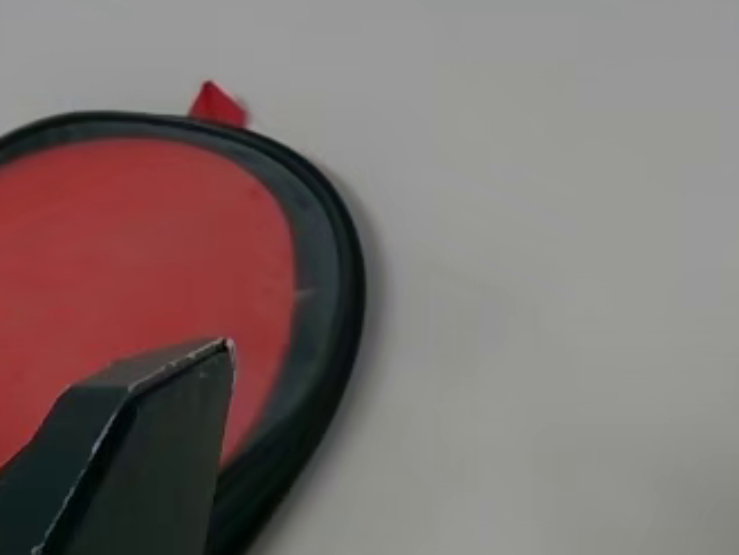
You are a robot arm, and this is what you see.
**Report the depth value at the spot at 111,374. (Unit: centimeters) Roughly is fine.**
8 cm

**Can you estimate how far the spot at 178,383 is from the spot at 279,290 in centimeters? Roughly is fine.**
19 cm

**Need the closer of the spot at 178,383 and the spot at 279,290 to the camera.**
the spot at 178,383

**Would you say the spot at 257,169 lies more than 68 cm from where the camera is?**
no

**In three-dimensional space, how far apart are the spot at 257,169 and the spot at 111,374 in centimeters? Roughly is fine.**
23 cm

